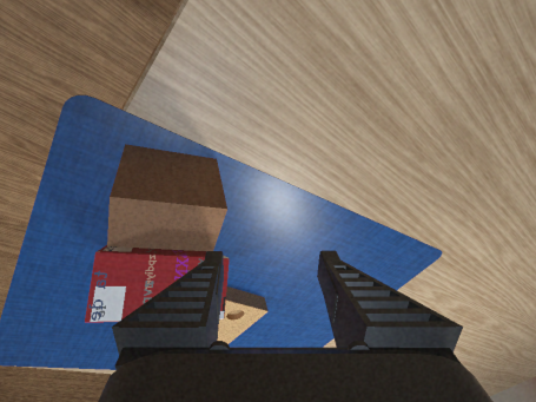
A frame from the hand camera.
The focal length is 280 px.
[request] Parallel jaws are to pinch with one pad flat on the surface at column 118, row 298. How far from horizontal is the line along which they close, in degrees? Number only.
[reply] 46
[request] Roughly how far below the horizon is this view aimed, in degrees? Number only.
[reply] 47
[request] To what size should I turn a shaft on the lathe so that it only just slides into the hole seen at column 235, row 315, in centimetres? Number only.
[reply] 2
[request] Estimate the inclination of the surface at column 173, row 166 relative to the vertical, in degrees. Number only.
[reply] 0
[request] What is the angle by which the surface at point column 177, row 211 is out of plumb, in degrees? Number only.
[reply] 90
